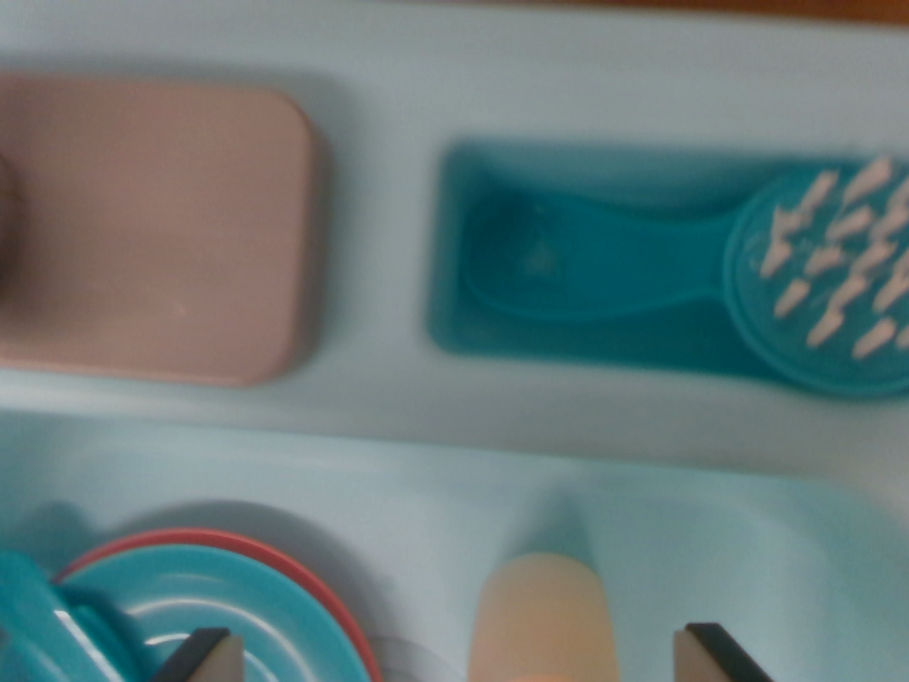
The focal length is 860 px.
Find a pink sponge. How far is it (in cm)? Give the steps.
Location: (149, 228)
Endpoints: (149, 378), (165, 83)
Apparent size = sqrt((165 - 149)**2 + (378 - 83)**2) = 295 px
True size ~ 4.7 cm
Distance from the camera = focal length * true size / apparent size = 860 * 4.7 / 295 = 13.7 cm
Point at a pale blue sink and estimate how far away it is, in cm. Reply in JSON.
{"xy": [426, 412], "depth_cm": 15.2}
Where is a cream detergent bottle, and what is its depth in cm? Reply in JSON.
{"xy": [544, 618], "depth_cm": 16.1}
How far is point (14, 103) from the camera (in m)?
0.140
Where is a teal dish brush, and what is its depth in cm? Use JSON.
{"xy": [682, 270], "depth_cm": 16.4}
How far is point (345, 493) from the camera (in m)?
0.216
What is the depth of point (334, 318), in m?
0.152
